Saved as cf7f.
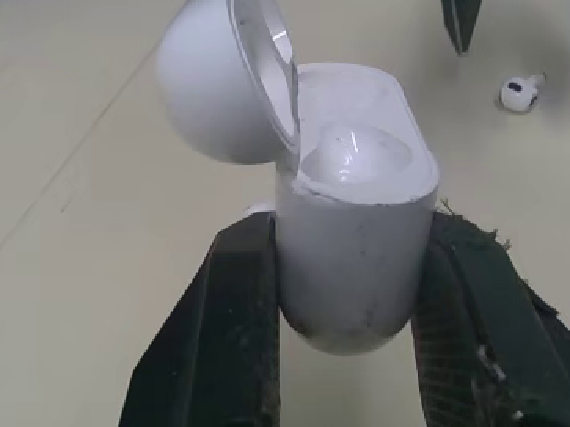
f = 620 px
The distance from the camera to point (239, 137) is 7.4 centimeters.
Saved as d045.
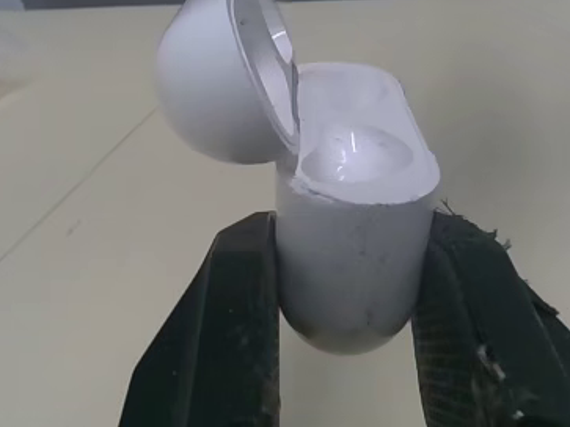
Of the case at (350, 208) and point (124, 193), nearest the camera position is the case at (350, 208).
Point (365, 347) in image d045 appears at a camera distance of 8.6 centimeters.
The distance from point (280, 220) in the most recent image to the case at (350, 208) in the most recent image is 1.3 centimeters.
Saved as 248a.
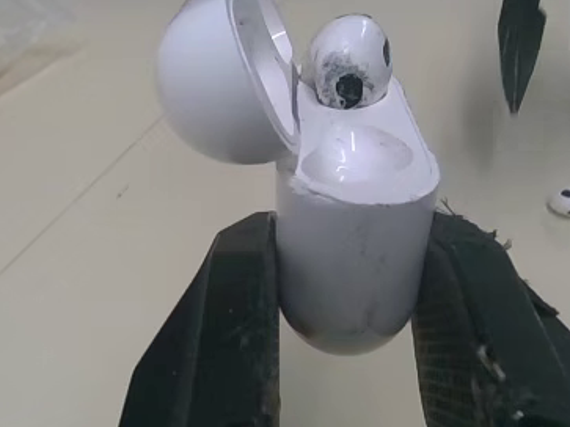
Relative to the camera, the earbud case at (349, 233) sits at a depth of 7.4 centimeters.
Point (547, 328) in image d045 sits 6.7 centimeters from the camera.
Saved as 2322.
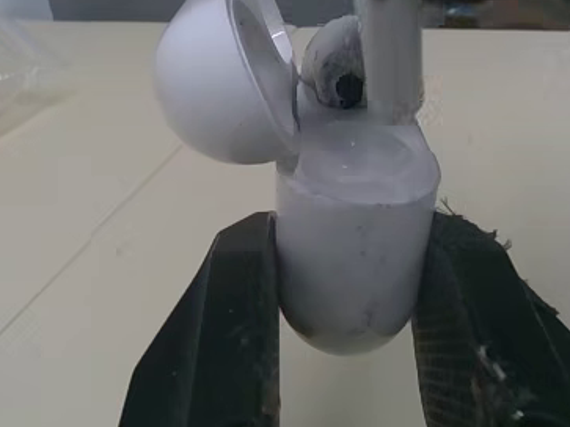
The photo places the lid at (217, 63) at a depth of 6.4 centimeters.
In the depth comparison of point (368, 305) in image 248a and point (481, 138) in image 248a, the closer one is point (368, 305) in image 248a.
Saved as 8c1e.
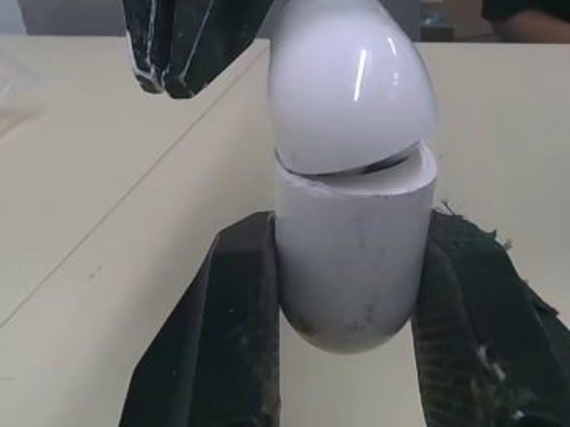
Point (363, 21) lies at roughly 7.4 centimeters from the camera.
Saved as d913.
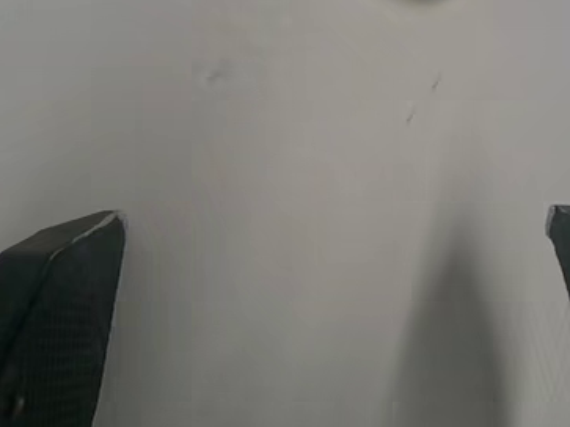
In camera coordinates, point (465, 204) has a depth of 13.1 centimeters.
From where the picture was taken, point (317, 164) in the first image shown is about 7.8 centimeters away.
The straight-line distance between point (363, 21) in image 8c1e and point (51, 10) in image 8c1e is 80.3 centimeters.
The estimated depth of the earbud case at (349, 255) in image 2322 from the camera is 7.6 centimeters.
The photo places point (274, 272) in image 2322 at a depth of 7.8 centimeters.
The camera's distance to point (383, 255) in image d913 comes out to 12.0 centimeters.
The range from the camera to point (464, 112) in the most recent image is 14.3 centimeters.
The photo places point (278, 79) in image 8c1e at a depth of 7.5 centimeters.
